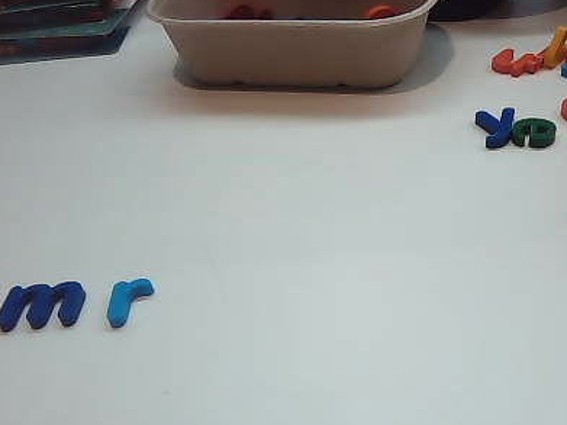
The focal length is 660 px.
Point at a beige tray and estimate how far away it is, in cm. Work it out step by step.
Location: (319, 42)
Edges: (160, 22), (425, 22)
Size in pixels = 425 - 160 = 265 px
Physical size: about 16.0 cm
Depth = focal length * physical size / size in pixels = 660 * 16.0 / 265 = 39.8 cm
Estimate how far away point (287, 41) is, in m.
0.397
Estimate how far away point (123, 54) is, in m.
0.494
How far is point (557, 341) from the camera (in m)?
0.255
